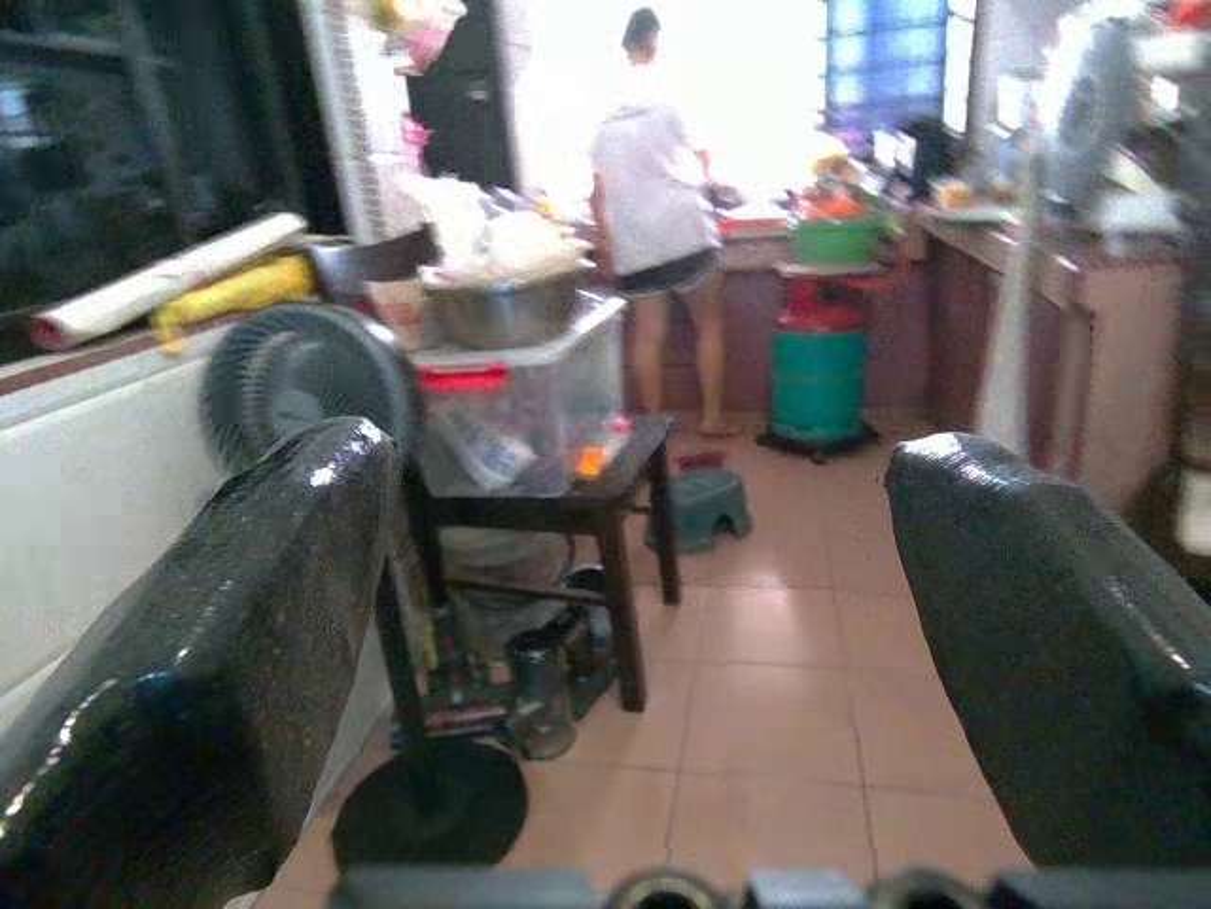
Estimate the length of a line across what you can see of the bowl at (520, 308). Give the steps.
True size ~ 21.3 cm
Edges: (437, 320), (576, 301)
Size in the image = sqrt((576 - 437)**2 + (320 - 301)**2) = 140 px
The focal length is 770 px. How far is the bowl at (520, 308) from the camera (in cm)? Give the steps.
Depth = focal length * true size / size in the image = 770 * 21.3 / 140 = 117.2 cm
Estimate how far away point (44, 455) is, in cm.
78.7
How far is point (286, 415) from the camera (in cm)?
84.6
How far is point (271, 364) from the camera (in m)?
0.852
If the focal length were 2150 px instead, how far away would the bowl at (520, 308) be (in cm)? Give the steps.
Depth = focal length * true size / size in the image = 2150 * 21.3 / 140 = 327.1 cm
